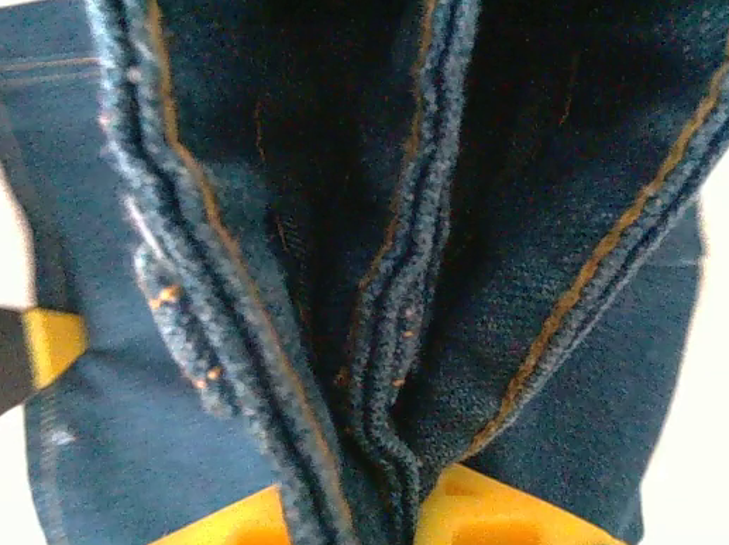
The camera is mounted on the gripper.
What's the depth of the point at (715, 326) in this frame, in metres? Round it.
0.18 m
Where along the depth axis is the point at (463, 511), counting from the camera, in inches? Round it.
3 in
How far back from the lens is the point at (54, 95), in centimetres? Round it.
25 cm
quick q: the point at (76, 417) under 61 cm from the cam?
Yes
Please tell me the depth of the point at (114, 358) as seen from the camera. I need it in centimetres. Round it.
26 cm
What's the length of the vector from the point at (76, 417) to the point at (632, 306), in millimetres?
245 mm
